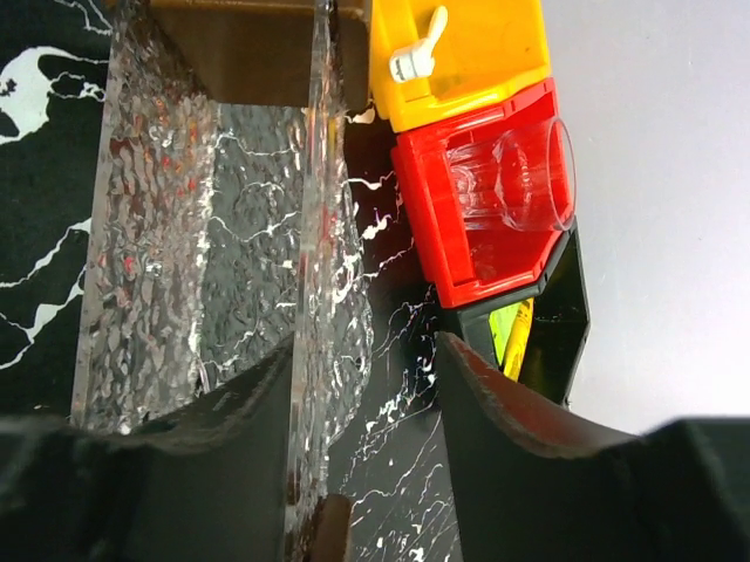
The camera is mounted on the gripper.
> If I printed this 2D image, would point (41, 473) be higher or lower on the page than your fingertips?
lower
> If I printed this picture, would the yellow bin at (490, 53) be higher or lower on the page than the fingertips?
higher
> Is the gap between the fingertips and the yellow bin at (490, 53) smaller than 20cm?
no
